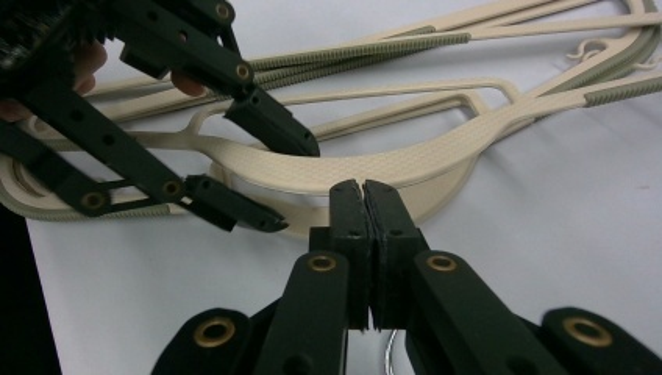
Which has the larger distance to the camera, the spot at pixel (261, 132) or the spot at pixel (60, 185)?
the spot at pixel (261, 132)

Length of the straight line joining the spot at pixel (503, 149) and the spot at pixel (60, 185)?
0.190 m

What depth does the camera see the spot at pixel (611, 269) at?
0.148 m

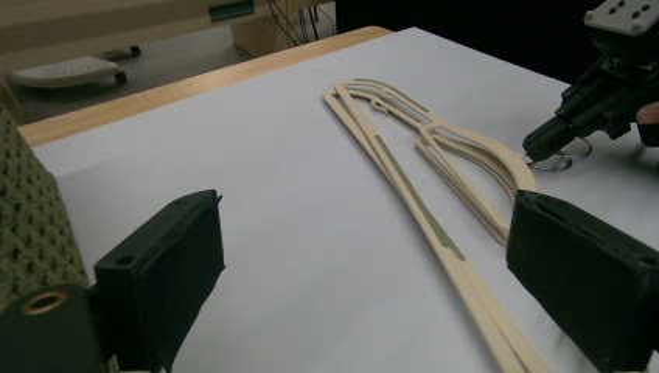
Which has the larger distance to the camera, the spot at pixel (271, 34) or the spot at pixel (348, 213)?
the spot at pixel (271, 34)

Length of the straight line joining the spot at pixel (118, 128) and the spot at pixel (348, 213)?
0.279 m

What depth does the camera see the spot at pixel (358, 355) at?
0.206 m

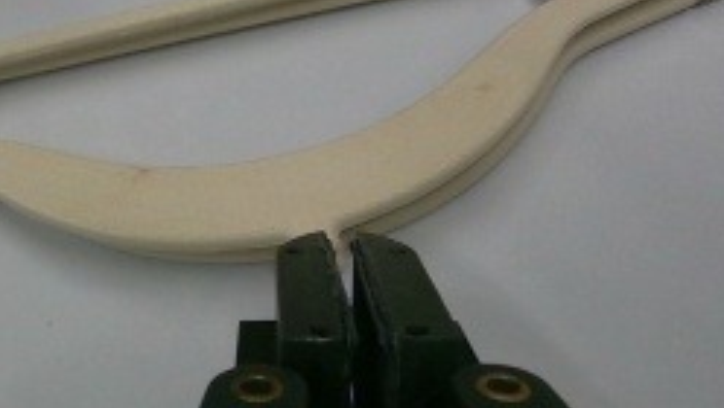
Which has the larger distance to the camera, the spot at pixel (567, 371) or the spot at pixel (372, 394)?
the spot at pixel (567, 371)

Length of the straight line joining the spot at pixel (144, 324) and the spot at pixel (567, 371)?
0.075 m

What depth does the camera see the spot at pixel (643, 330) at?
0.116 m

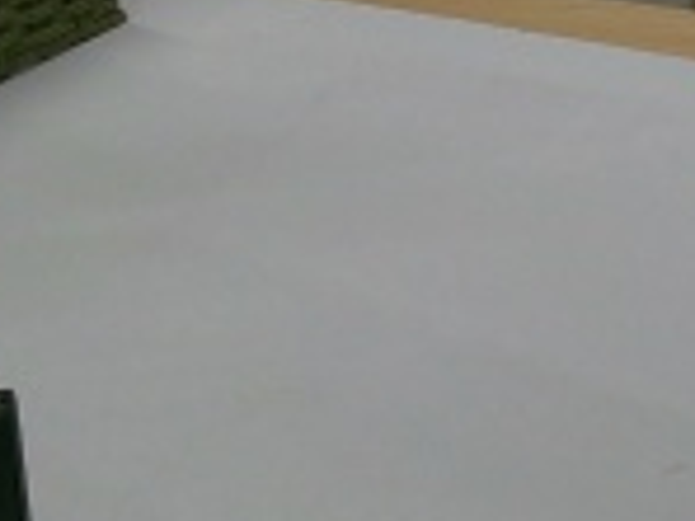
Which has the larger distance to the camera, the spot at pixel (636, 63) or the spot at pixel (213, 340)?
the spot at pixel (636, 63)

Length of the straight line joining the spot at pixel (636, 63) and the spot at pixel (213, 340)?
0.233 m

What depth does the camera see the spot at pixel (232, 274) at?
0.355 m

